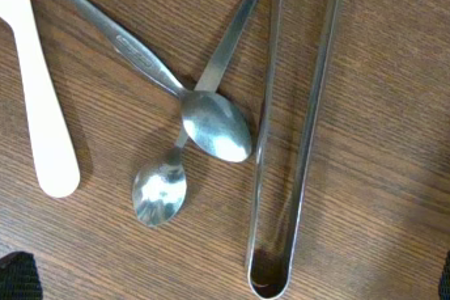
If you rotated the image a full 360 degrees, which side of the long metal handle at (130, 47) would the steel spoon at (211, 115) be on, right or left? right
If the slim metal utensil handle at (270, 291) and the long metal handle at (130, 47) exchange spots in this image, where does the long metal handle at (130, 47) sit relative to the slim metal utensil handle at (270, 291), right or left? right
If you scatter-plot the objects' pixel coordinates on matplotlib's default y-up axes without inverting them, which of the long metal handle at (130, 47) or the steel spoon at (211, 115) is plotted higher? the steel spoon
